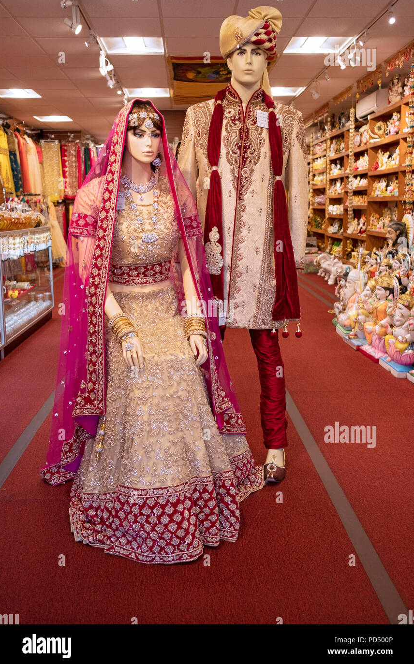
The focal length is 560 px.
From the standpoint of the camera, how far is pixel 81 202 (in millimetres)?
1983

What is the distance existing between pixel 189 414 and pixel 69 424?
52 centimetres

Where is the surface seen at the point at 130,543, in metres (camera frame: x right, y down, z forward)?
(-0.26, 0.72, 1.89)

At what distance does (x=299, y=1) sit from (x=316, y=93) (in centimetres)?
320

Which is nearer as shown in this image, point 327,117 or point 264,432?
point 264,432

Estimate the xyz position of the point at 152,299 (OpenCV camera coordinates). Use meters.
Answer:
(-0.20, -0.12, 2.10)

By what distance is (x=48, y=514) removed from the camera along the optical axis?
7.08 ft

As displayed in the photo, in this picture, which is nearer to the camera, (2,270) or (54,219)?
(2,270)

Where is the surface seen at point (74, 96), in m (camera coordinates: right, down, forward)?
(-2.02, -3.59, 8.49)

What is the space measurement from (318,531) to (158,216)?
4.21ft

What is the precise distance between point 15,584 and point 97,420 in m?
0.58

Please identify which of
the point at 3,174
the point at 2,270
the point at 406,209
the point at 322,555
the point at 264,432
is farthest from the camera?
the point at 3,174

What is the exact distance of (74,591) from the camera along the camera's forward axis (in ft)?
5.61

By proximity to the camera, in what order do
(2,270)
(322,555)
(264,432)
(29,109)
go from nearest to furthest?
(322,555) → (264,432) → (2,270) → (29,109)

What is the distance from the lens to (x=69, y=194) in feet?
37.9

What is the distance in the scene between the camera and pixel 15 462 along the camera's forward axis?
2.59 m

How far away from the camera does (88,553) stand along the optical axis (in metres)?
1.91

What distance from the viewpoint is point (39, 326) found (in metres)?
5.65

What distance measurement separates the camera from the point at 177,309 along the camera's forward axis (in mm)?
2199

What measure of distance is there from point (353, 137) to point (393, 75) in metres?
1.62

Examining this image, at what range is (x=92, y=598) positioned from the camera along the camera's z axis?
1679 mm

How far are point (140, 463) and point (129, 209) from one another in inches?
35.3

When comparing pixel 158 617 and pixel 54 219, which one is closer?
pixel 158 617
